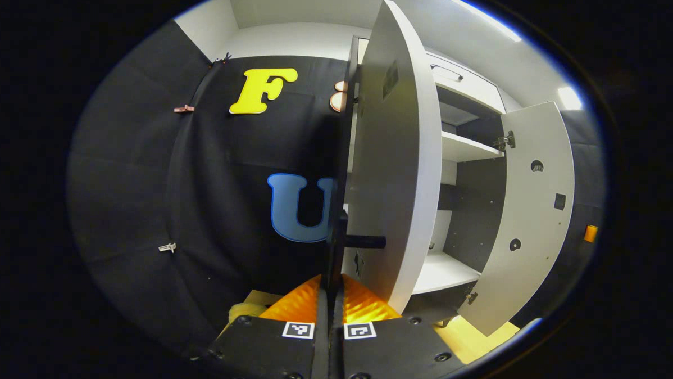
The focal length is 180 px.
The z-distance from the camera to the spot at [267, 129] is 0.67 m.
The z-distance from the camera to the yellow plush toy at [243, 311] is 0.41 m.
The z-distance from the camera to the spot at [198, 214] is 0.62 m.
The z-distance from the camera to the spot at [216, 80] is 0.60 m.
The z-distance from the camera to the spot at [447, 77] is 0.33 m.
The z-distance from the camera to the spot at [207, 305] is 0.60 m.
